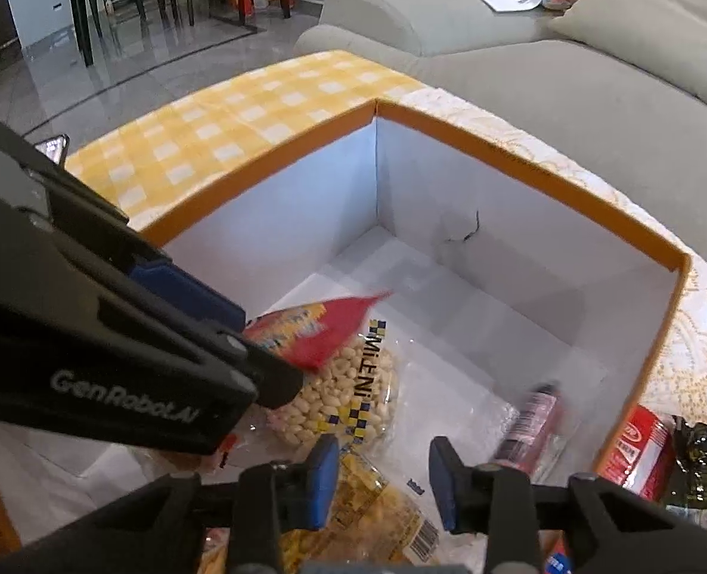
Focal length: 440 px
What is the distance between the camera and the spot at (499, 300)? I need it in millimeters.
292 mm
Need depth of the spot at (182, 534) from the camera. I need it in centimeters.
6.1 cm
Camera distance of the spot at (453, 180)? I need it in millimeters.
264 mm
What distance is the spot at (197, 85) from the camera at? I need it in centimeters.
159.0 cm
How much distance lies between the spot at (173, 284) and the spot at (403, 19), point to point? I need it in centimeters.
71.3 cm
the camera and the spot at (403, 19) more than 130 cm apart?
no
